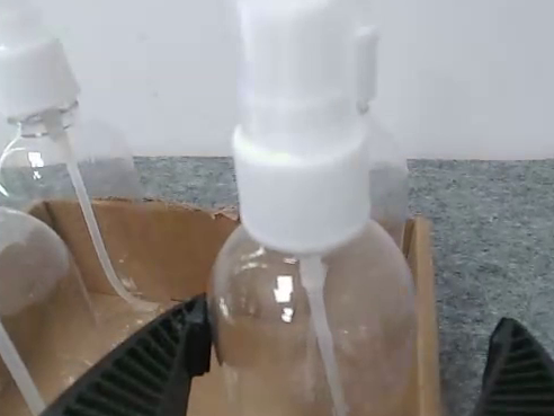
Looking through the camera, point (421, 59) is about 13.5 inches away.
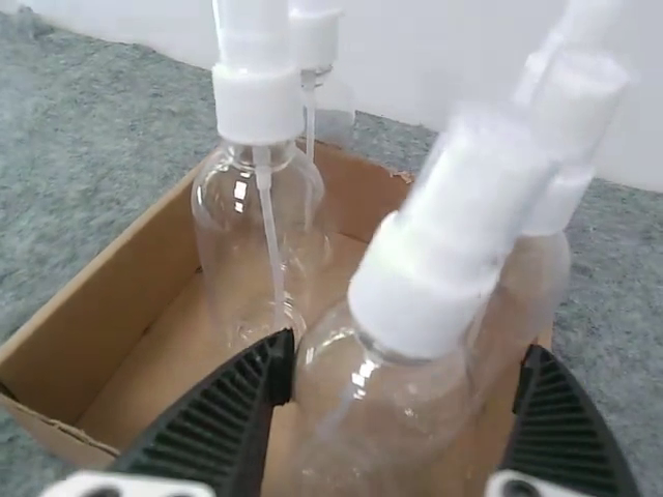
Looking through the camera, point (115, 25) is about 17.9 inches away.
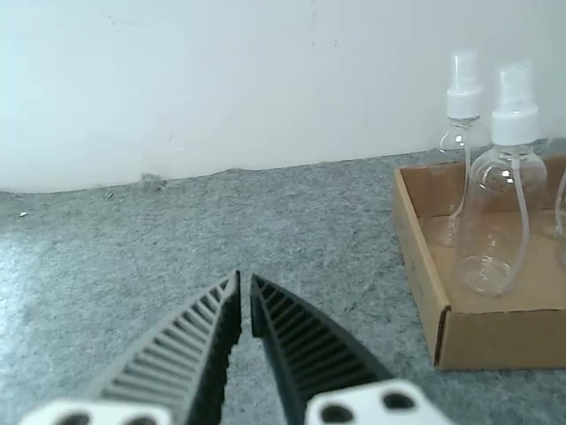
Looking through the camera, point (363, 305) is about 14.6 inches away.
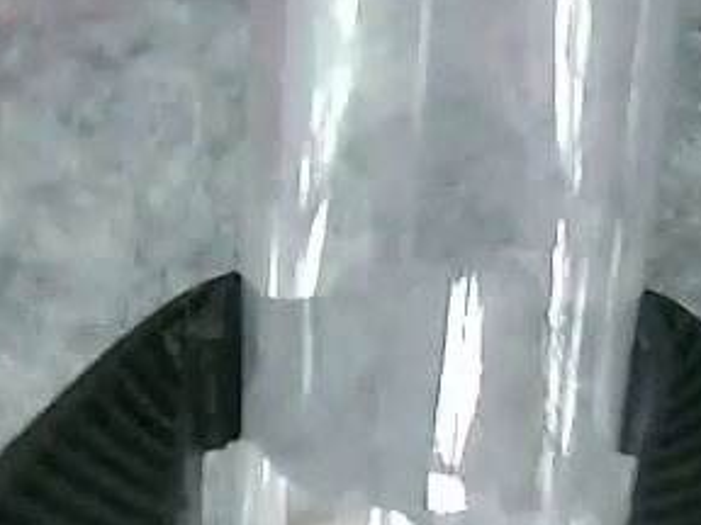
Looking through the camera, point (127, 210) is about 7.6 inches away.
